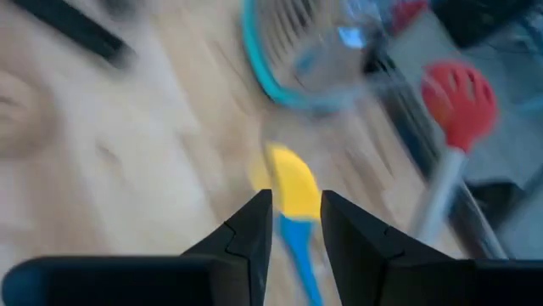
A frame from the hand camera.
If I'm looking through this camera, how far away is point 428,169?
~13.1 inches
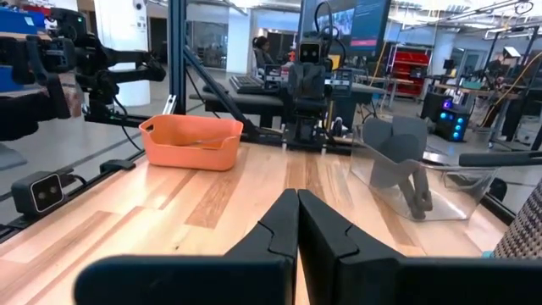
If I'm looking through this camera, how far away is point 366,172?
~22.8 inches
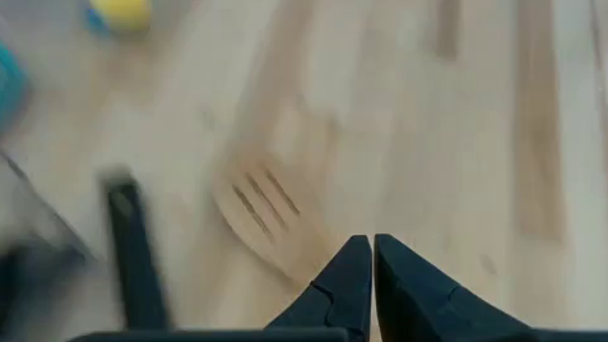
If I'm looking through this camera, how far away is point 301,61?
~14.0 inches
